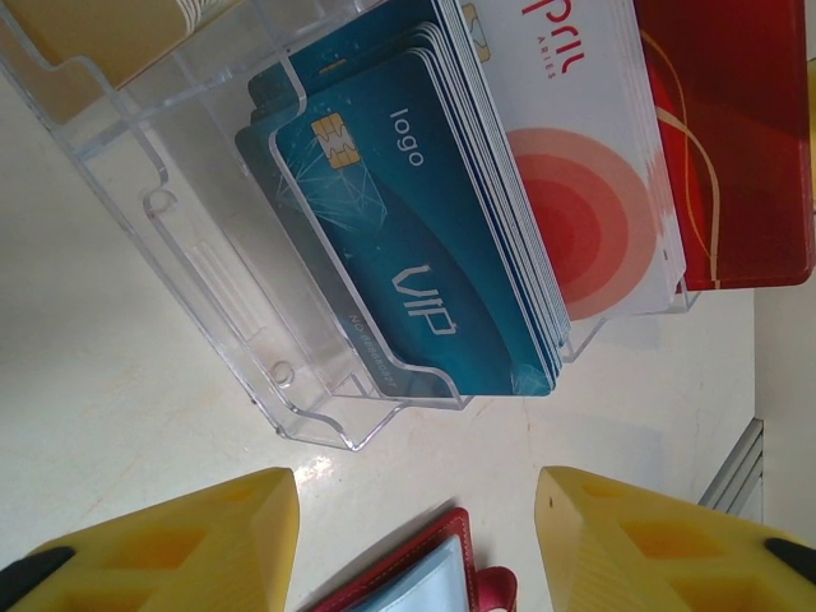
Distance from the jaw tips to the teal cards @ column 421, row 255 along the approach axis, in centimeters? Looking down the gripper's axis, the fingertips are behind the teal cards @ column 421, row 255 by 3.7 cm.
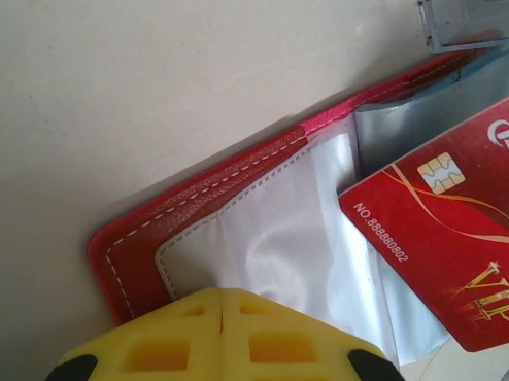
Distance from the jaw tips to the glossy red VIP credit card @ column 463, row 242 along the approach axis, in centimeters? Looking down the gripper's axis, the fingertips are behind the glossy red VIP credit card @ column 463, row 242 by 2.2 cm.
